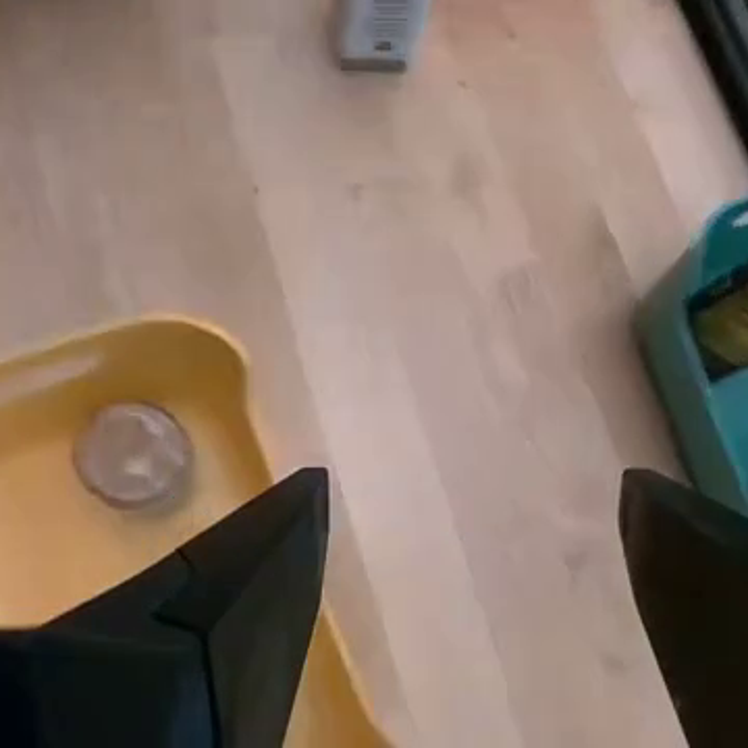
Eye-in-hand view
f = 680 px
The distance separating the grey-lidded jar from the fingertips is 16.8 centimeters.
